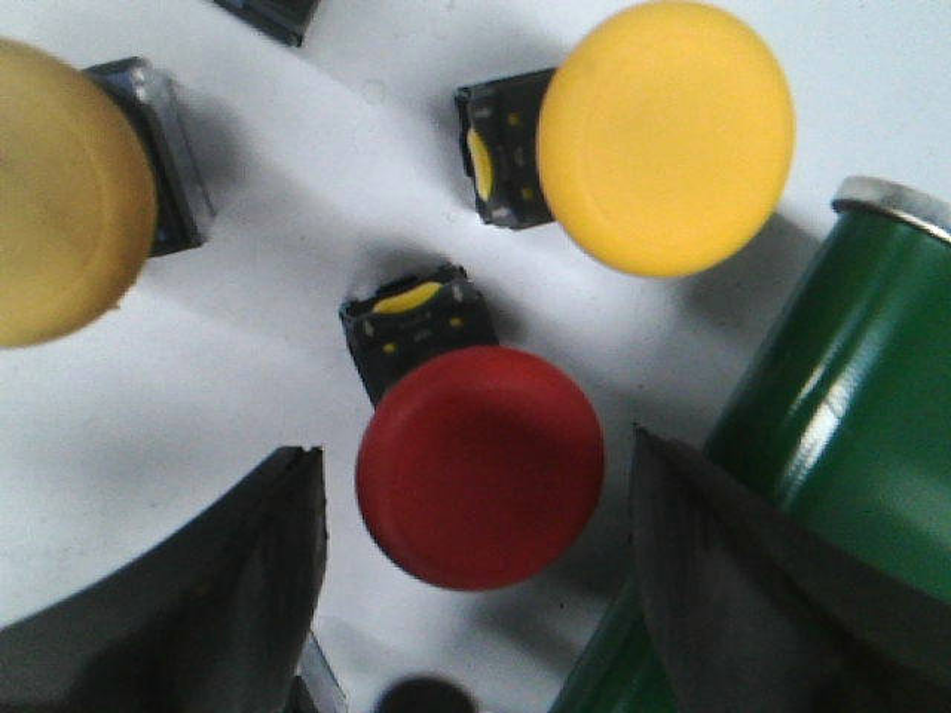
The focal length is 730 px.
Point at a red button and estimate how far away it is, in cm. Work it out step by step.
Pixel: (480, 464)
Opposite edges: (390, 557), (568, 379)
Size in pixels = sqrt((568 - 390)^2 + (557 - 379)^2) = 252 px
Real size: about 3.8 cm
Distance from the camera = focal length * real size / size in pixels = 730 * 3.8 / 252 = 11.0 cm
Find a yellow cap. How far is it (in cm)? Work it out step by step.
Pixel: (669, 122)
Opposite edges: (538, 138), (792, 138)
Size in pixels = 792 - 538 = 254 px
Real size: about 3.8 cm
Distance from the camera = focal length * real size / size in pixels = 730 * 3.8 / 254 = 10.9 cm
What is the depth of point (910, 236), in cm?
12.3
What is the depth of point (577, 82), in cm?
10.0
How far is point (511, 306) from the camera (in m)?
0.184
